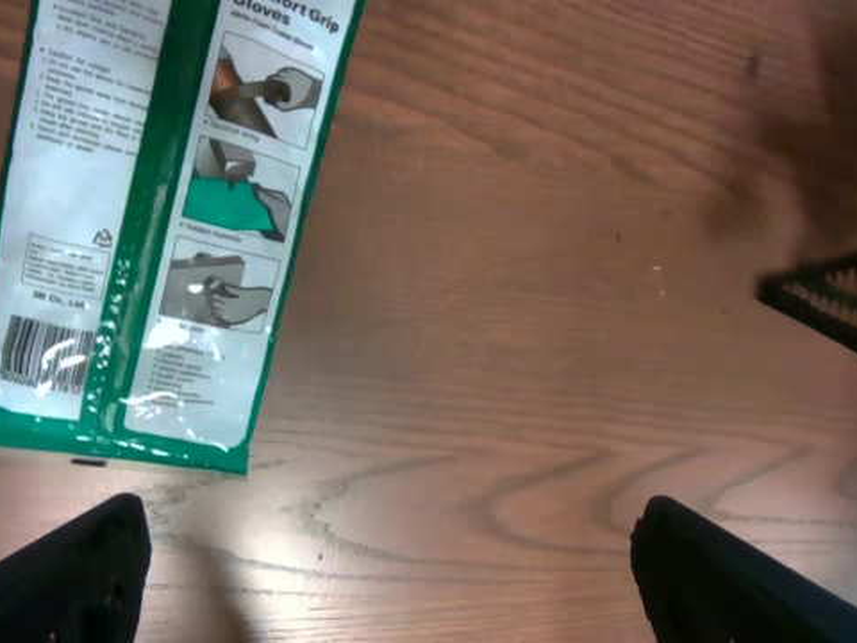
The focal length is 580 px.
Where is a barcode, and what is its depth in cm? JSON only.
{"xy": [47, 349], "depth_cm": 26.6}
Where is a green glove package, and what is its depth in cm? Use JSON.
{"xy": [170, 134], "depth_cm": 26.3}
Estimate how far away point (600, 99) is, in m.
0.34
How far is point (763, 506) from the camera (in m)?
0.45
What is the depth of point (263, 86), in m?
0.27
